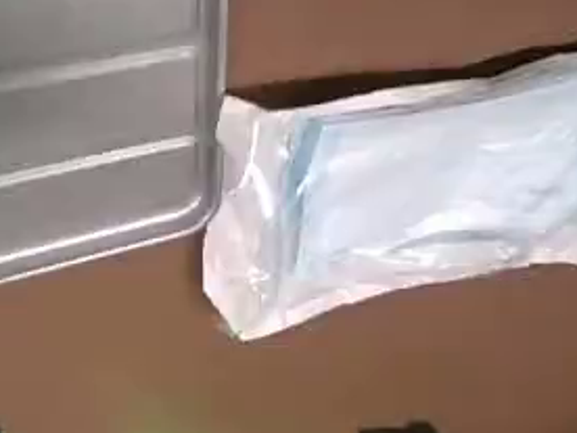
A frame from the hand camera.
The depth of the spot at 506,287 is 53.4 centimetres.
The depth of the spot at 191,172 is 35.6 centimetres.
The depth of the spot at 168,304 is 40.7 centimetres.
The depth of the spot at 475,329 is 55.4 centimetres.
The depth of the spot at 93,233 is 35.5 centimetres.
